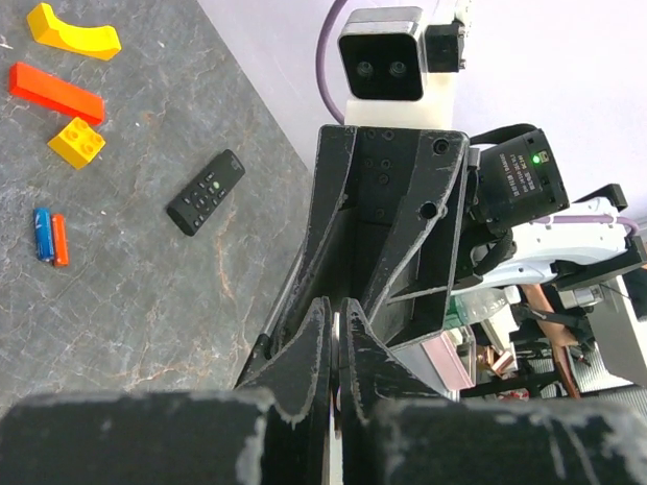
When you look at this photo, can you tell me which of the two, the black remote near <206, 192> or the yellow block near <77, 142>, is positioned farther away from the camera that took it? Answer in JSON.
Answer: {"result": "black remote"}
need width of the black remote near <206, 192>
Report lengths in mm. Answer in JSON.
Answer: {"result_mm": 41}
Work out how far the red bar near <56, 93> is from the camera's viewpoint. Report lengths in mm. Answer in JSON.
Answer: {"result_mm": 394}
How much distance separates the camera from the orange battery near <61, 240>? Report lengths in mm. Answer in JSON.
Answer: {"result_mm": 359}
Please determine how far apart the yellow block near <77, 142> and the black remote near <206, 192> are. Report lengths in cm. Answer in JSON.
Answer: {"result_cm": 15.2}
